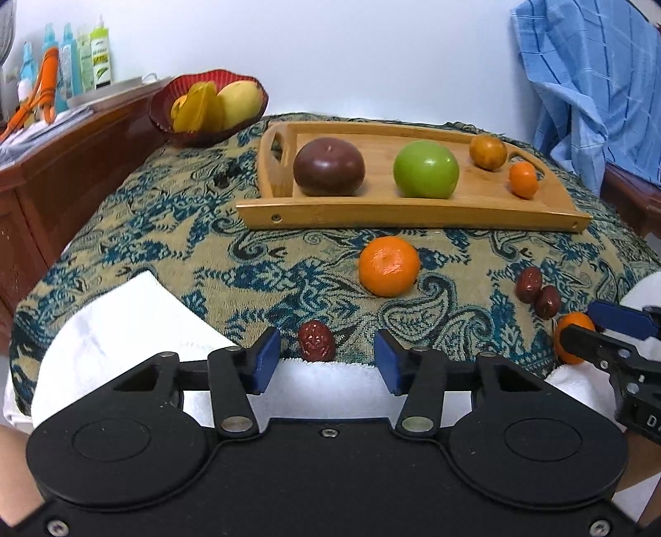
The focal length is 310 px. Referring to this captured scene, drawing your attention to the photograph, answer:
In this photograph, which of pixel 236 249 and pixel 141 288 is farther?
pixel 236 249

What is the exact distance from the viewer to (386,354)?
0.12 meters

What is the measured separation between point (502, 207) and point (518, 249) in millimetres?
42

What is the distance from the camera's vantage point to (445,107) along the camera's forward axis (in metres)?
0.70

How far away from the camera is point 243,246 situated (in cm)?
23.8

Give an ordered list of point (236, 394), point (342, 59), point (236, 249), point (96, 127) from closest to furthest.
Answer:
point (236, 394) < point (236, 249) < point (96, 127) < point (342, 59)

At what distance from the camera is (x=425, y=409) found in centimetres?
6.6

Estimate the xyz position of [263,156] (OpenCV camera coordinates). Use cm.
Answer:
(-6.2, -10.0, 27.9)

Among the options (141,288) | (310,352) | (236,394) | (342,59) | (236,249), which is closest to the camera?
(236,394)

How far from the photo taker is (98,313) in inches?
6.45

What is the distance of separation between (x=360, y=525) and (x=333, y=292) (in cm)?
17.3

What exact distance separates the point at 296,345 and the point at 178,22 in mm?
790

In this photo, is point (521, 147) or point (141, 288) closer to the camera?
point (141, 288)

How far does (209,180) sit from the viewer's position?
0.33 m

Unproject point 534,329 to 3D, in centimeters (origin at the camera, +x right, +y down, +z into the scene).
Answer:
(15.3, 5.1, 18.9)

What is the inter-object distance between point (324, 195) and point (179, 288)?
0.14m

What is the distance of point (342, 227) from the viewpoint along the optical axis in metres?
0.26

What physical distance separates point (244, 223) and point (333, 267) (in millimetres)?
83

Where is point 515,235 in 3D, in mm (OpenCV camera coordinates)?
(185, -25, 266)

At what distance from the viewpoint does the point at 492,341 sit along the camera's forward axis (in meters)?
0.18

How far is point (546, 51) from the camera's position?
529mm

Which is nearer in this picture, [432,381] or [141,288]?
[432,381]

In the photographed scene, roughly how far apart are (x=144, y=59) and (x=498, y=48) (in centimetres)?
92.2
